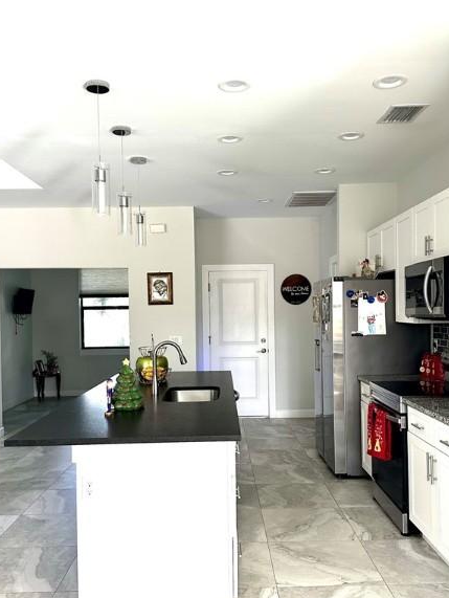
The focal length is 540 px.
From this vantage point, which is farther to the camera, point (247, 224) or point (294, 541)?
point (247, 224)

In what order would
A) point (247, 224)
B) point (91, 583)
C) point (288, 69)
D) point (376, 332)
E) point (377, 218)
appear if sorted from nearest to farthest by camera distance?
point (91, 583) < point (288, 69) < point (376, 332) < point (377, 218) < point (247, 224)

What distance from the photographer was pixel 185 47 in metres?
2.55

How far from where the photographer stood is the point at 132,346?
6.15m

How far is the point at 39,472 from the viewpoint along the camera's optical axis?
186 inches

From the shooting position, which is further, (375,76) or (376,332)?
(376,332)

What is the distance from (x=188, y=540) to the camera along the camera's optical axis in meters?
2.39

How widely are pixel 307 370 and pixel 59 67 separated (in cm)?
512

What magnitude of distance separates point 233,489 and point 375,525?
1.46 m

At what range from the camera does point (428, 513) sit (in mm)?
2925

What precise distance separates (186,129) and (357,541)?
9.20 feet

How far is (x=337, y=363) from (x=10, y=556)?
273 cm

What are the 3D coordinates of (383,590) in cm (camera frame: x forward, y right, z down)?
(262, 79, 144)

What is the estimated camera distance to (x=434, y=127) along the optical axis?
366 cm

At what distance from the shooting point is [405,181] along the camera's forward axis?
4936mm

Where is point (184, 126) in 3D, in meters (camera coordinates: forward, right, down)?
(3.54, -0.26, -1.11)

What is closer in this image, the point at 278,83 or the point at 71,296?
the point at 278,83

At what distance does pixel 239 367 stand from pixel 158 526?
4.65 meters

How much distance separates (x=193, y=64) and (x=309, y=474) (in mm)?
3335

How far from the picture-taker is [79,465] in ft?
7.76

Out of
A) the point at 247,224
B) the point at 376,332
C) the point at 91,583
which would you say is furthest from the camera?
the point at 247,224

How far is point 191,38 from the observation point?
2.47 m

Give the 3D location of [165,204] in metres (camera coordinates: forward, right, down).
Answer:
(5.95, -0.64, -1.02)
